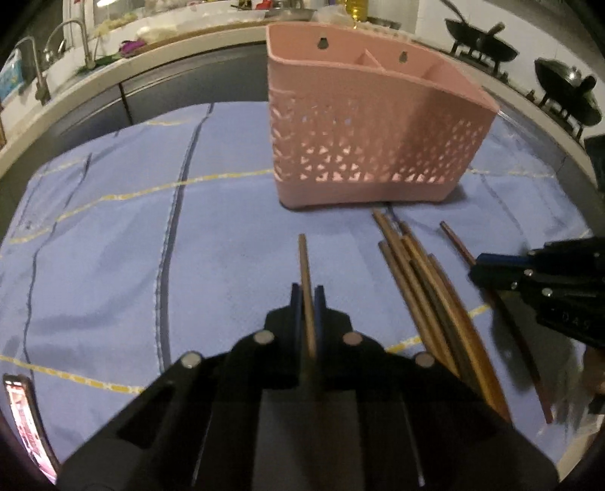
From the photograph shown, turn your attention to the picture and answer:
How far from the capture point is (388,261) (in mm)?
148

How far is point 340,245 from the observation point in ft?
0.507

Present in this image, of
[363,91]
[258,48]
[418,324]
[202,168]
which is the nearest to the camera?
[363,91]

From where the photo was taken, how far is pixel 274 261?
0.468ft

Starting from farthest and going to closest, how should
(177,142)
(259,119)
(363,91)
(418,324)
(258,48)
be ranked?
(258,48), (259,119), (177,142), (418,324), (363,91)

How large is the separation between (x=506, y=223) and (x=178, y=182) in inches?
12.95

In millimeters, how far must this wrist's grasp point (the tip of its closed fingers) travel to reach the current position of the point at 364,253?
51

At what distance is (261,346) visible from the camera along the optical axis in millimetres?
75

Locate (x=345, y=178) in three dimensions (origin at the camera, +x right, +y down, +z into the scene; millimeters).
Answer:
(26, -40, 150)

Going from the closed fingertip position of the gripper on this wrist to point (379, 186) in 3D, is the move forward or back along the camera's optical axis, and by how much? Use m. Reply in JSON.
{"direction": "forward", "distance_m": 0.030}

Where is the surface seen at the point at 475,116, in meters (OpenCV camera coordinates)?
(0.114, -0.083, 0.111)

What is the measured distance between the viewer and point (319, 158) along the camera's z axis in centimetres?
13.3

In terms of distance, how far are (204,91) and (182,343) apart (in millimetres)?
540

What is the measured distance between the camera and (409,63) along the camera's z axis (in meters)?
0.155

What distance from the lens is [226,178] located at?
0.181 meters

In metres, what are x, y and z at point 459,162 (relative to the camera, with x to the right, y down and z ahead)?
(0.122, -0.061, 0.150)

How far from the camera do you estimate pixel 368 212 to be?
0.567 feet

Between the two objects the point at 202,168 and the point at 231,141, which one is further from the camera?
the point at 231,141

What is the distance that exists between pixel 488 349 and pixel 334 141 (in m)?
0.178

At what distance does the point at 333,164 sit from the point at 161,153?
18.4 cm

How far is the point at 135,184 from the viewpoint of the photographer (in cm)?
17.1

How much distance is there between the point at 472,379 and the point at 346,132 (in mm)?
163

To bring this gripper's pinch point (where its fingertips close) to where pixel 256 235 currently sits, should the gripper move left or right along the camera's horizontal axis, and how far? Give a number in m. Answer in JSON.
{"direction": "left", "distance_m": 0.033}

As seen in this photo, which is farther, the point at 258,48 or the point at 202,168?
the point at 258,48

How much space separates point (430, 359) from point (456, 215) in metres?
0.164

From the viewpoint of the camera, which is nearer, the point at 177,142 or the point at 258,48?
the point at 177,142

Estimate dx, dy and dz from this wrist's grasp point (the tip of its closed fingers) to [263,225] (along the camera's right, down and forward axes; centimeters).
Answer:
(-2.9, -4.4, 2.7)
